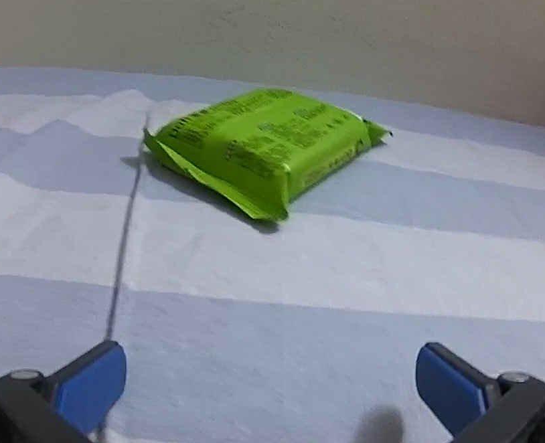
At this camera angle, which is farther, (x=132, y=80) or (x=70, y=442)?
(x=132, y=80)

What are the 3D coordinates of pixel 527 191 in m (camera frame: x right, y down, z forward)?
(0.164, -0.020, 0.291)

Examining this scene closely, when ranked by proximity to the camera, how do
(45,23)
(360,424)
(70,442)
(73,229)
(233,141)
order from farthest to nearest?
(45,23)
(233,141)
(73,229)
(360,424)
(70,442)

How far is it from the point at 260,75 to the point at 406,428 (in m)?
0.29

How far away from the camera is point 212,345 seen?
6.69 inches

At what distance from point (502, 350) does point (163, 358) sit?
5.14 inches

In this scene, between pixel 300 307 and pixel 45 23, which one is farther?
pixel 45 23

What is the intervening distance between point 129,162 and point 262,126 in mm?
72

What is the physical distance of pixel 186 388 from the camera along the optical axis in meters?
0.15

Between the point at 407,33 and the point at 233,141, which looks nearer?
the point at 233,141

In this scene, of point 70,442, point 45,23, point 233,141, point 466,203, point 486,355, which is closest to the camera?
point 70,442

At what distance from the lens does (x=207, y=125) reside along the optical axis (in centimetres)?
25.1

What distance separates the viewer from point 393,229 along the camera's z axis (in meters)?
0.24

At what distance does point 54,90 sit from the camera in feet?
1.06

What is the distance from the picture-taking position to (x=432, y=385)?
12.4cm

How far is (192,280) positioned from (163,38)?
0.765 feet

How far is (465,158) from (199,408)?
0.25 m

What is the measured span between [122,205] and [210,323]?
8.1 cm

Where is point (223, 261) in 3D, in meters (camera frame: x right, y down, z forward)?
(-0.020, 0.017, 0.204)

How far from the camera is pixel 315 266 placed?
0.21 m

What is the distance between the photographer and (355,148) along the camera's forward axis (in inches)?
11.06

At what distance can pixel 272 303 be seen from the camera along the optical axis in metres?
0.19

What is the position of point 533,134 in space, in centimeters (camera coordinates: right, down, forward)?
(22.2, -7.5, 38.0)
